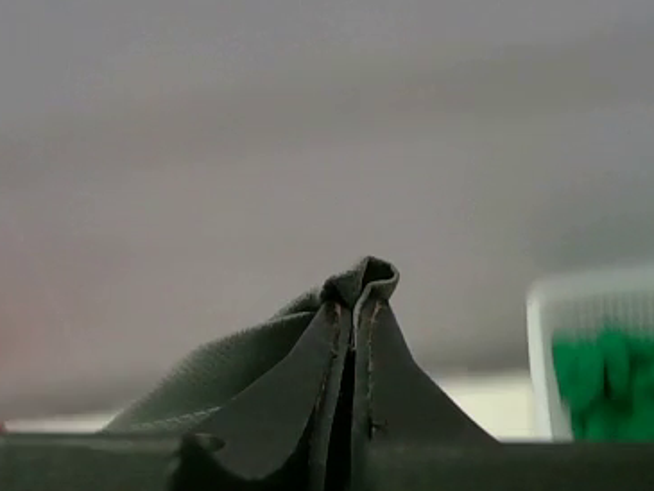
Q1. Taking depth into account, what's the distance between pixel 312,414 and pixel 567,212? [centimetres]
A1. 68.3 centimetres

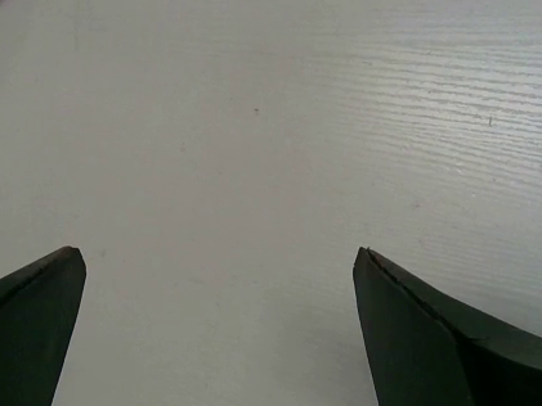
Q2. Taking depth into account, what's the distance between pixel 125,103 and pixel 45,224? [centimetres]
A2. 14.8 centimetres

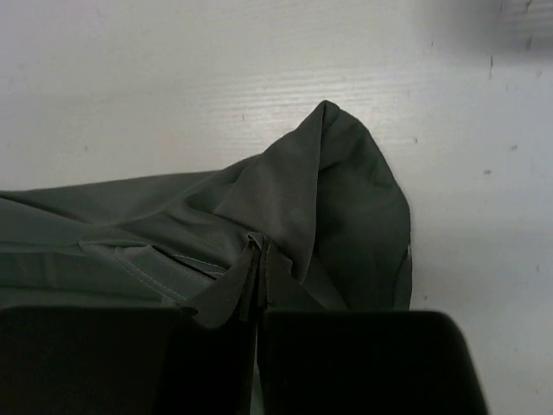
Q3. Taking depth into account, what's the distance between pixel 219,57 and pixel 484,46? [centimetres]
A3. 18.9 centimetres

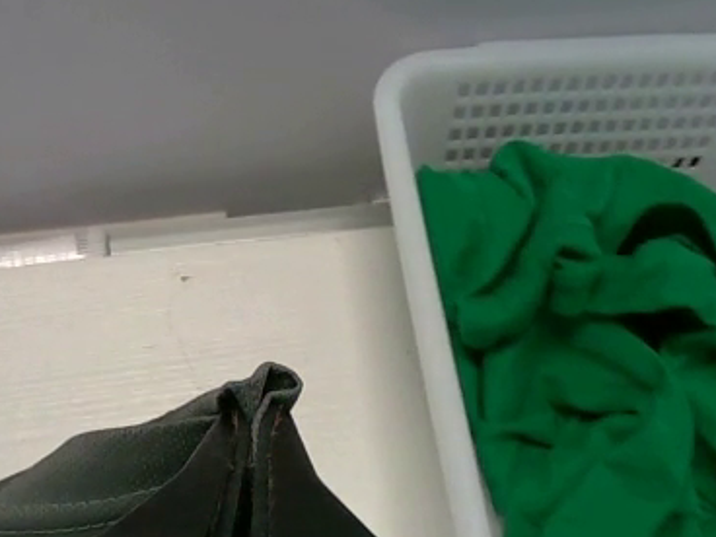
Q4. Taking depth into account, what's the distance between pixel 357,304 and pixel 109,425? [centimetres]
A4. 15.7 centimetres

